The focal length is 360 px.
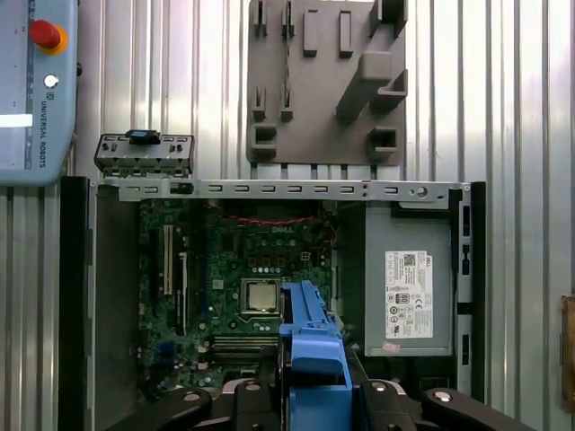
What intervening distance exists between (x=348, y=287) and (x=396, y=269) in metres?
0.096

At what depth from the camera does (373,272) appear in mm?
314

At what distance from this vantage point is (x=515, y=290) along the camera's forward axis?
48.0 centimetres

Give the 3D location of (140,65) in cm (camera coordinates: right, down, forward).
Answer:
(-19.4, -20.5, 46.5)

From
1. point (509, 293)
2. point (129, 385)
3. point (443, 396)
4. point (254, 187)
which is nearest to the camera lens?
point (443, 396)

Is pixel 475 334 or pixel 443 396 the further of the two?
pixel 475 334

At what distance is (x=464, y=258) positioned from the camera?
0.306 metres

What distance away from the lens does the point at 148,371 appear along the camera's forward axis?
1.437 feet

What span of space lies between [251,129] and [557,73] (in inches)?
16.96

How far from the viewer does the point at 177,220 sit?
44.6 cm

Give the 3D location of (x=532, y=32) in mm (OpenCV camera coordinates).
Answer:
(337, -259, 485)

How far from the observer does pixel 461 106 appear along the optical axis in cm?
48.0

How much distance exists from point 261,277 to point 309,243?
0.073 m

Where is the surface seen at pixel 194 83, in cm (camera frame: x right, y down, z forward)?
(-12.3, -18.0, 46.7)

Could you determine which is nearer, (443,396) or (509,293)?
(443,396)

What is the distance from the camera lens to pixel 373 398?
10.4cm

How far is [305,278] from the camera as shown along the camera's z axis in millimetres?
450

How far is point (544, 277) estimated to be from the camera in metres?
0.481

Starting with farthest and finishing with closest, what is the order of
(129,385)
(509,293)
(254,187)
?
(509,293), (129,385), (254,187)

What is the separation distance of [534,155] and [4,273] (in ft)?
2.376

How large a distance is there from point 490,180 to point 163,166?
419mm

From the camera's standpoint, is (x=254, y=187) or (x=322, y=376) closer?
(x=322, y=376)

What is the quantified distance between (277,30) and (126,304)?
0.388 m
